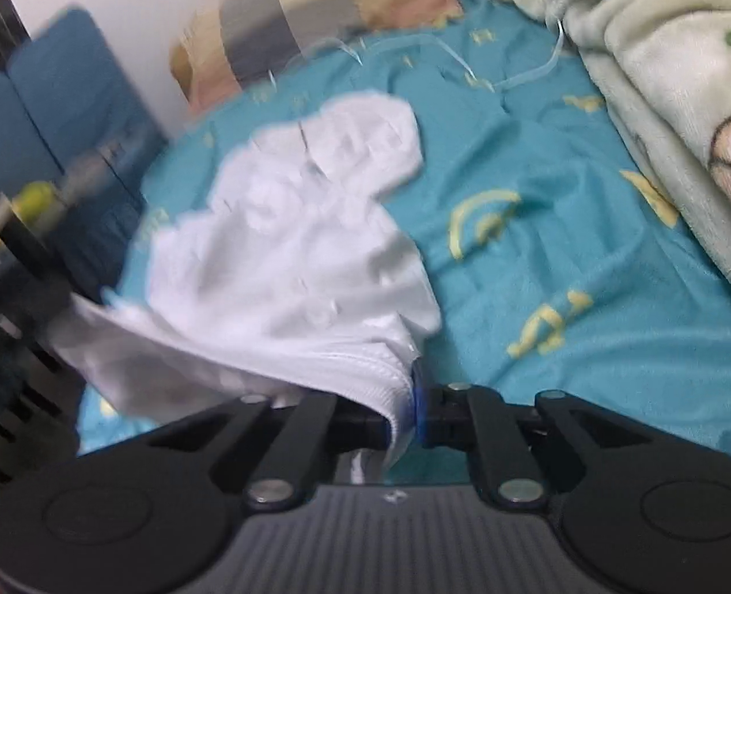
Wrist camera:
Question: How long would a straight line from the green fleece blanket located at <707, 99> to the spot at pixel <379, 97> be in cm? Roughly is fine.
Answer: about 41 cm

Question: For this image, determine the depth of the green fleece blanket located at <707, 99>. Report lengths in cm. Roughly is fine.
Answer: about 18 cm

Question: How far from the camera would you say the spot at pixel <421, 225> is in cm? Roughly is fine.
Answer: about 33 cm

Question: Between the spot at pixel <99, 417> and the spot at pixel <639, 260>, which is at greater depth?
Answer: the spot at pixel <99, 417>

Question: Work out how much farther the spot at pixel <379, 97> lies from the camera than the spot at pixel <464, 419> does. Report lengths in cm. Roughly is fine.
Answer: about 42 cm

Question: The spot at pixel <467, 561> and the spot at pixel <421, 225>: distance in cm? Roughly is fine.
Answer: about 30 cm

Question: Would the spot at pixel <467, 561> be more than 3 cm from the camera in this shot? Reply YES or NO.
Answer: YES

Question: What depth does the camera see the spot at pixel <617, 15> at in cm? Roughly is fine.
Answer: about 28 cm

